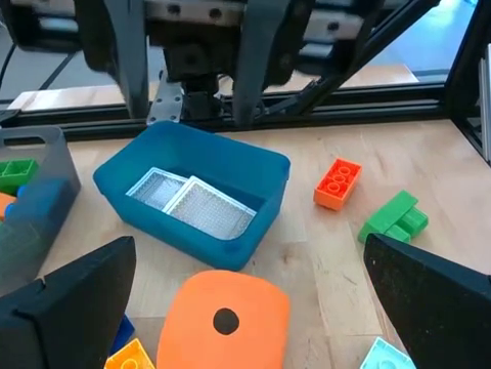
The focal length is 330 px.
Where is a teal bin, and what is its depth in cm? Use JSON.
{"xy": [240, 168], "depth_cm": 38.8}
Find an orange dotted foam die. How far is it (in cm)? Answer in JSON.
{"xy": [225, 329], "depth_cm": 21.2}
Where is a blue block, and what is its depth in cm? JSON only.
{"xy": [129, 329], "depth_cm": 29.1}
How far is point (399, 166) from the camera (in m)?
0.414
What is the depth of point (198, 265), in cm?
34.1
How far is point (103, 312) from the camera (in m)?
0.084
